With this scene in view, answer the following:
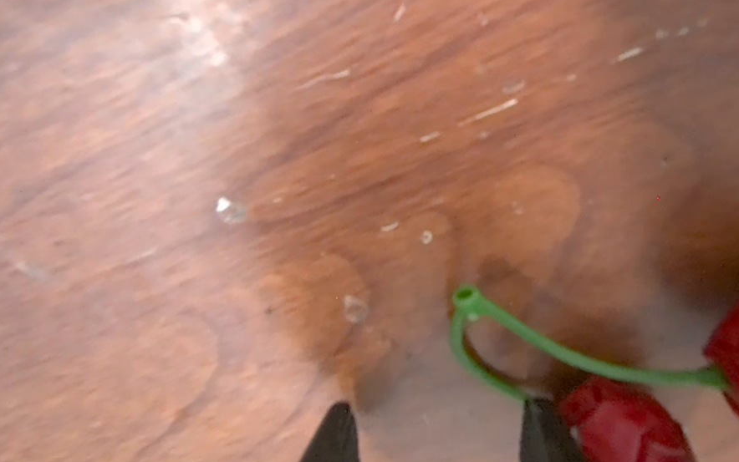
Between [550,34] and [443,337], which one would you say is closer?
[550,34]

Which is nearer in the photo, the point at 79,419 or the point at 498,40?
the point at 498,40

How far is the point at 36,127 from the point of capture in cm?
8.2

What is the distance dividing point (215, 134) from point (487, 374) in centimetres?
6.1

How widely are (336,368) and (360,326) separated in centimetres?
1.0

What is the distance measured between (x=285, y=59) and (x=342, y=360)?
52 millimetres

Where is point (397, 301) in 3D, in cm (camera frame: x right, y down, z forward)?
(0.5, 1.0, 9.7)

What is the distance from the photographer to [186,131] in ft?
0.265

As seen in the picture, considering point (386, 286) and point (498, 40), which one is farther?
point (386, 286)

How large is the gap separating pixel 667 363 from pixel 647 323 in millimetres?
11

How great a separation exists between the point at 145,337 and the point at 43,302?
16 mm

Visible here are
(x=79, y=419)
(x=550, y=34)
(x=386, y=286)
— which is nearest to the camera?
(x=550, y=34)

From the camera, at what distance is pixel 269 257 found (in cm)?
9.3

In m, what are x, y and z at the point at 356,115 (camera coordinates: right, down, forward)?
(-0.002, -0.015, 0.078)

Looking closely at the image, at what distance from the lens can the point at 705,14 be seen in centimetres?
6.6

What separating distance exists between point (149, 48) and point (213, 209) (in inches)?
0.94

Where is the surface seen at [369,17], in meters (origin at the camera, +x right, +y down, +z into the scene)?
(0.000, -0.026, 0.070)

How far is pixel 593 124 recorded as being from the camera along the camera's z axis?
7.7 centimetres

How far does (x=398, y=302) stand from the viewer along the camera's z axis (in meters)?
0.097

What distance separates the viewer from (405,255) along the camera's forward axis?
0.300ft

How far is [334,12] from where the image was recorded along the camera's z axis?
0.229 feet

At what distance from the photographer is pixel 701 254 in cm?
8.9

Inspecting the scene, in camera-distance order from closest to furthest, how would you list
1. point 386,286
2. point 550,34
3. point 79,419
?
point 550,34
point 386,286
point 79,419
